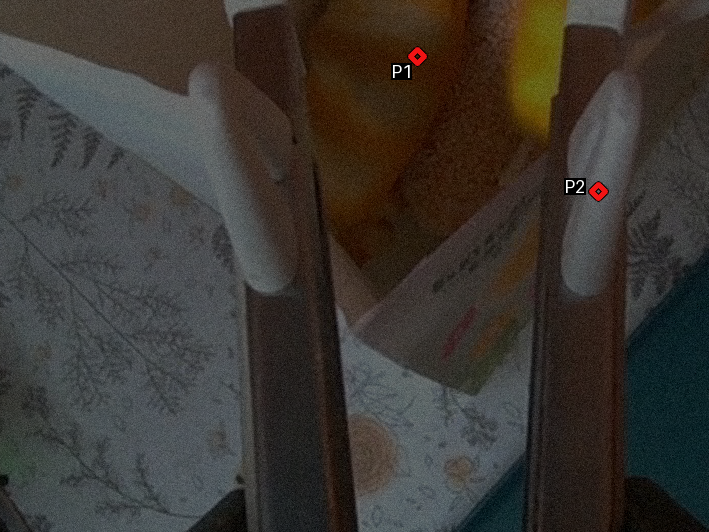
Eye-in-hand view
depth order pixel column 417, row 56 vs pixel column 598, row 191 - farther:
Pixel column 417, row 56
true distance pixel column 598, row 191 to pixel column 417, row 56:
19.4 centimetres
